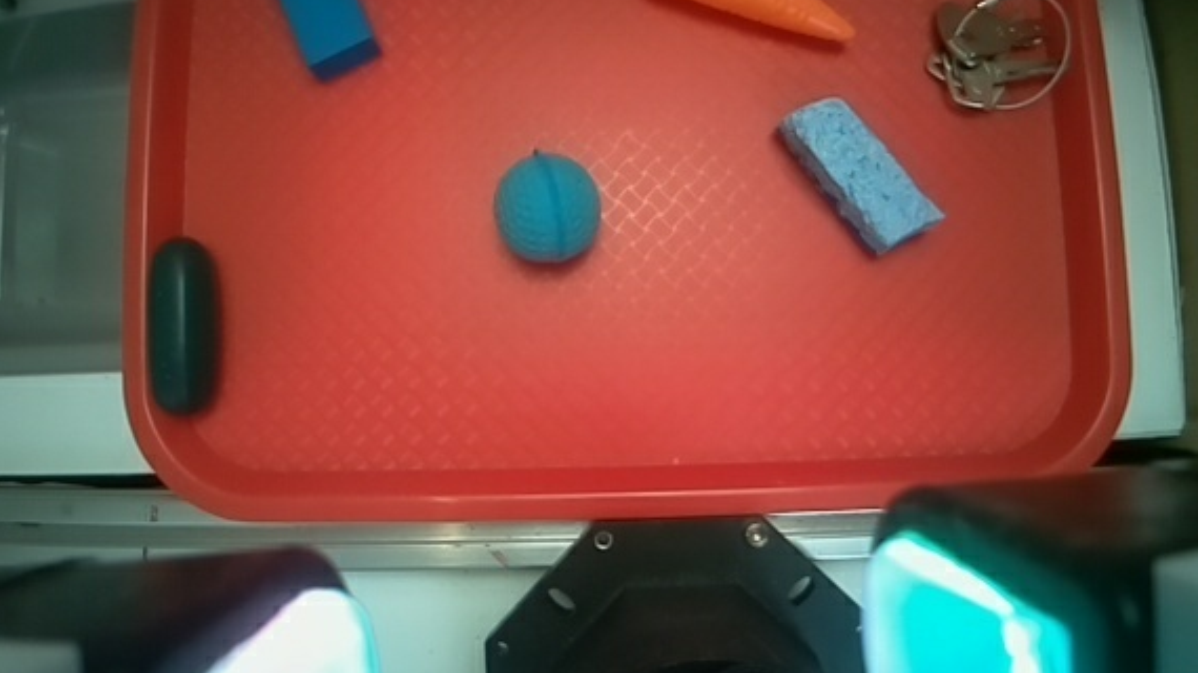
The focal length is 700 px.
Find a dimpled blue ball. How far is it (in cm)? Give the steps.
Position in the image: (547, 207)
Endpoints: (548, 154), (548, 263)
Span in pixels = 263 - 154 = 109 px
Physical span ≈ 4.0 cm
Depth = focal length · physical span / span in pixels = 700 · 4.0 / 109 = 25.7 cm
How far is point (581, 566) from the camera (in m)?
0.269
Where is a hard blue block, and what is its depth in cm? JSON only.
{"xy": [322, 1], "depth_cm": 27.4}
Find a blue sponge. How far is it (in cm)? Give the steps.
Position in the image: (862, 175)
Endpoints: (800, 107), (910, 237)
Span in pixels = √((910 - 800)² + (237 - 107)²) = 170 px
Physical span ≈ 6.6 cm
Depth = focal length · physical span / span in pixels = 700 · 6.6 / 170 = 27.2 cm
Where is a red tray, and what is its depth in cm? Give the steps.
Position in the image: (618, 402)
Endpoints: (129, 176), (1114, 176)
Span in pixels = 1114 - 129 = 985 px
Physical span ≈ 40.6 cm
Depth = focal length · physical span / span in pixels = 700 · 40.6 / 985 = 28.9 cm
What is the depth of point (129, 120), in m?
0.268
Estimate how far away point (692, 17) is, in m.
0.288
